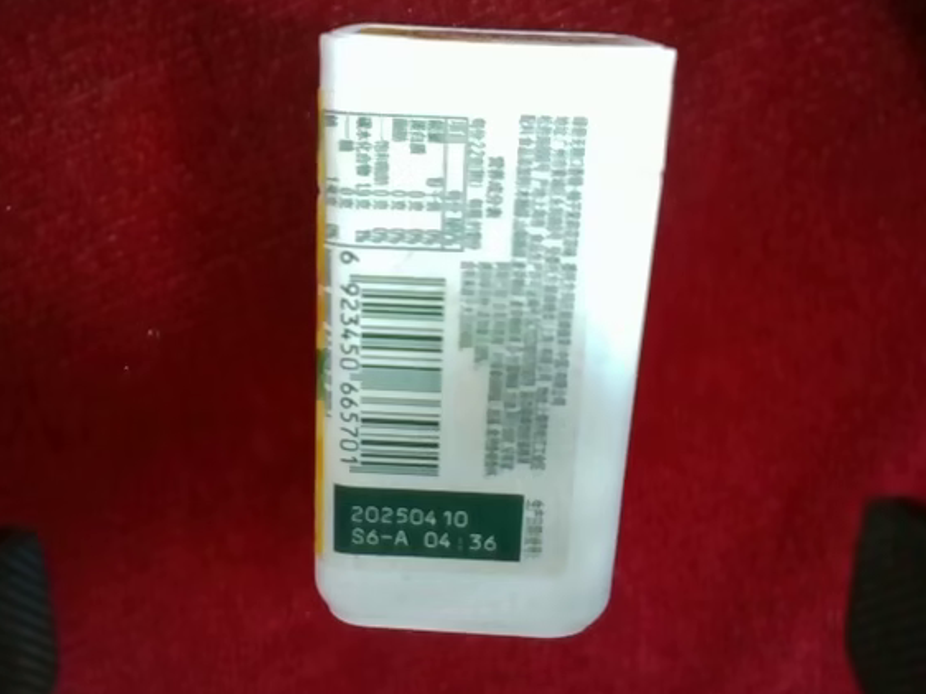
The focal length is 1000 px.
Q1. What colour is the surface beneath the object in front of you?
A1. The surface is deep red.

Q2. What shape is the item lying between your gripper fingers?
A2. It is roughly rectangular, with rounded corners at one end.

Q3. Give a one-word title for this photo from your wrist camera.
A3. Packaging

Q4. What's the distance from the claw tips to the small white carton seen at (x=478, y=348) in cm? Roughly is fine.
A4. The small white carton seen at (x=478, y=348) is 3 cm away.

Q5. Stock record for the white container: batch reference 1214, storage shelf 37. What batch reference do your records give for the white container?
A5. The batch reference for the white container is 1214.

